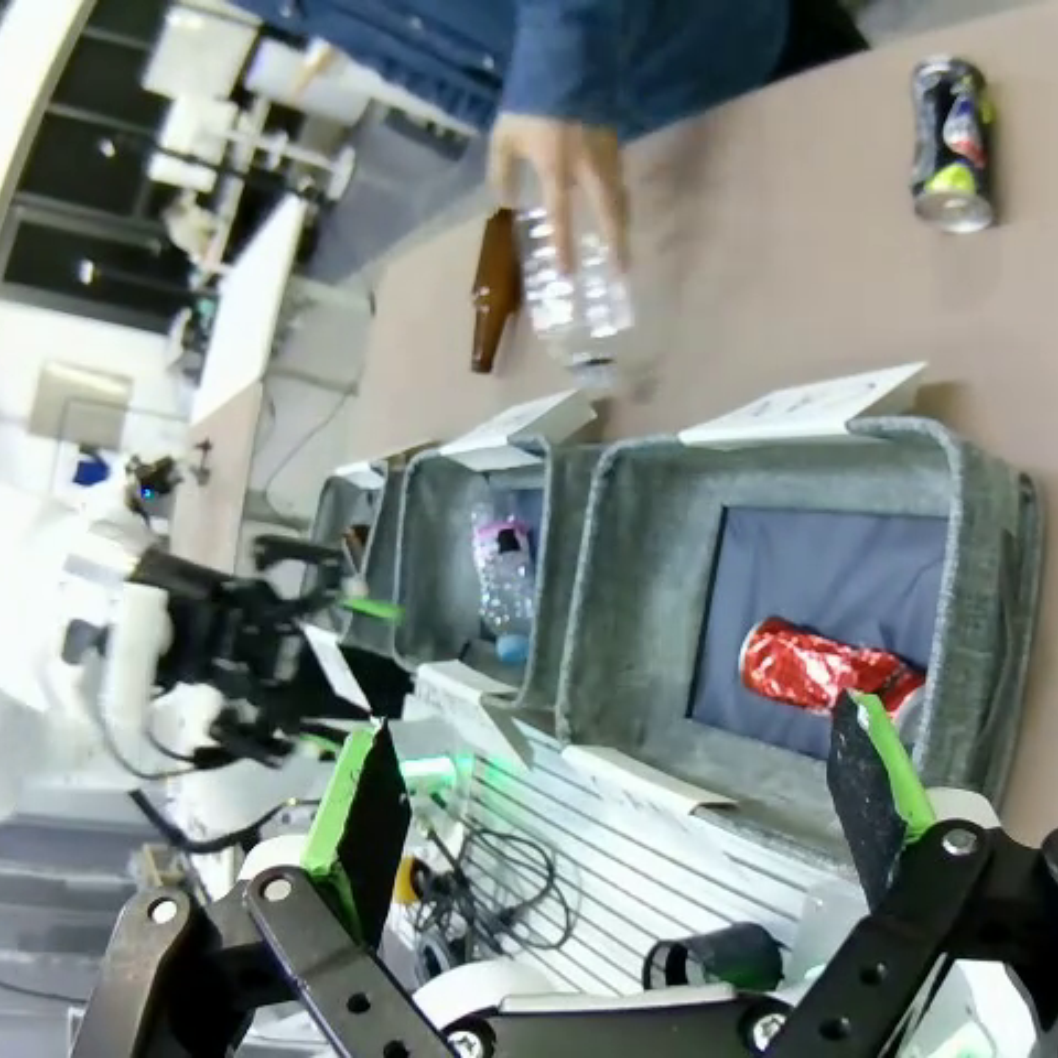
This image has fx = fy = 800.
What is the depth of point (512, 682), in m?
0.716
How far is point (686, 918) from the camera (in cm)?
74.5
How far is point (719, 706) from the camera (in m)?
0.564
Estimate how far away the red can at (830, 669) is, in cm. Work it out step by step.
True size ≈ 4.3 cm
Edge pixels: (818, 712), (839, 642)
Size in the image = √((839 - 818)² + (712 - 642)²) = 73 px
Distance from the camera = focal length · true size / size in the image = 800 · 4.3 / 73 = 47.1 cm
